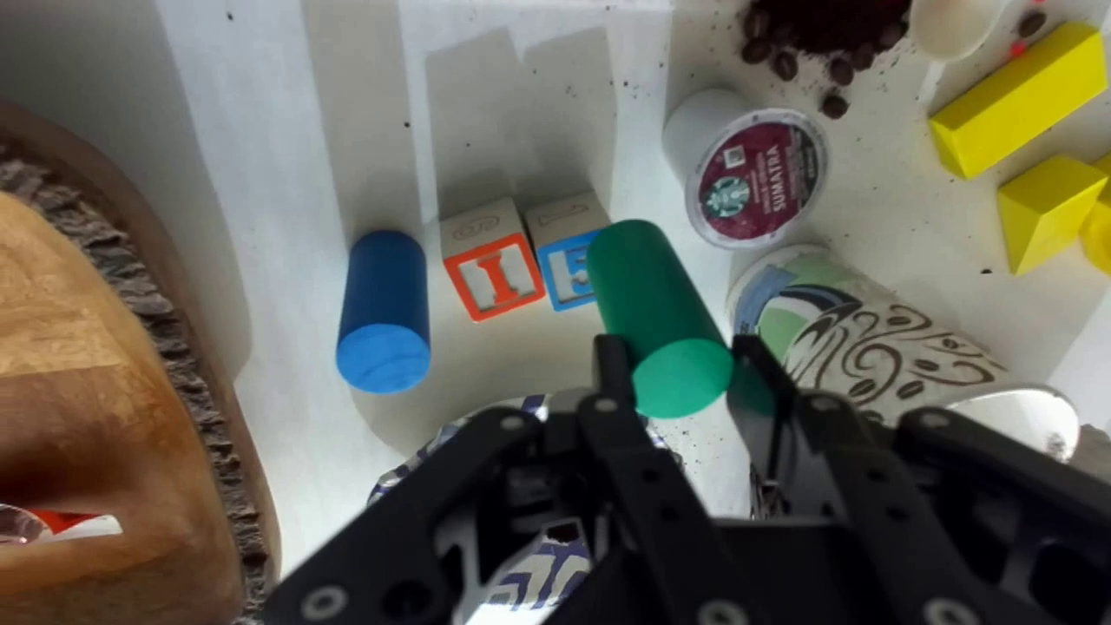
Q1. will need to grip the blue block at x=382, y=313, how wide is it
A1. Best guess: 2.7 cm.

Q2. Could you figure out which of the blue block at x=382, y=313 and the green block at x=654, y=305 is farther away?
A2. That would be the blue block.

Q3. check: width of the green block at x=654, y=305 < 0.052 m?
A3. Yep.

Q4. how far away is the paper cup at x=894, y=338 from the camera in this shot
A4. It's about 21.2 cm away.

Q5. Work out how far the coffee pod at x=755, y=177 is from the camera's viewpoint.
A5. Depth: 20.4 cm.

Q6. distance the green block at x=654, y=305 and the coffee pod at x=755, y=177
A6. About 6.8 cm.

